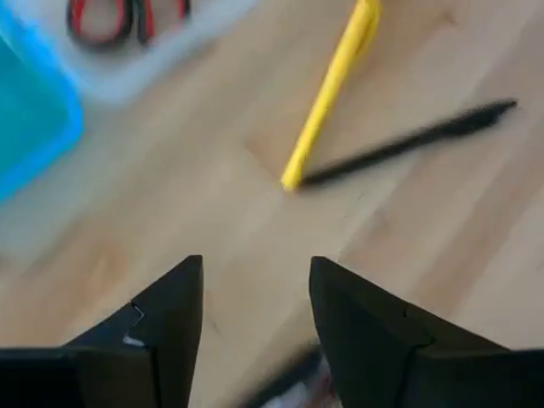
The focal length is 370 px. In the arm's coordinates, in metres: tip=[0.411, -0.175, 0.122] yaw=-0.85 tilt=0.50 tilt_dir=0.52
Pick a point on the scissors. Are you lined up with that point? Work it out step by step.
Scissors: pixel (104, 41)
Spot straight below the gripper: (221, 266)
Gap right in the picture ≈ -0.070 m
Gap up in the picture ≈ 0.131 m
Picture right, in the arm's axes = (cos(yaw), sin(yaw)) = (cos(-0.85), sin(-0.85)) = (0.660, -0.751)
Picture up, in the arm's axes = (-sin(yaw), cos(yaw)) = (0.751, 0.660)
Move = gap right × picture right + gap up × picture up = -0.070 × (0.660, -0.751) + 0.131 × (0.751, 0.660) = (0.052, 0.139) m
Target = tip + move = (0.411, -0.175) + (0.052, 0.139) = (0.463, -0.036) m
Distance to move = √(0.052² + 0.139²) = 0.148 m
Lined up (within 0.02 m)? 0.148 ≥ 0.02, so no
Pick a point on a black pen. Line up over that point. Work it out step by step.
Black pen: pixel (477, 119)
Spot straight below the gripper: (221, 266)
Gap right in the picture ≈ 0.155 m
Gap up in the picture ≈ 0.087 m
Picture right, in the arm's axes = (cos(yaw), sin(yaw)) = (cos(-0.85), sin(-0.85)) = (0.660, -0.751)
Picture up, in the arm's axes = (-sin(yaw), cos(yaw)) = (0.751, 0.660)
Move = gap right × picture right + gap up × picture up = 0.155 × (0.660, -0.751) + 0.087 × (0.751, 0.660) = (0.168, -0.059) m
Target = tip + move = (0.411, -0.175) + (0.168, -0.059) = (0.579, -0.234) m
Distance to move = √(0.168² + (-0.059)²) = 0.178 m
Lined up before moving (within 0.02 m)? 0.178 ≥ 0.02, so no
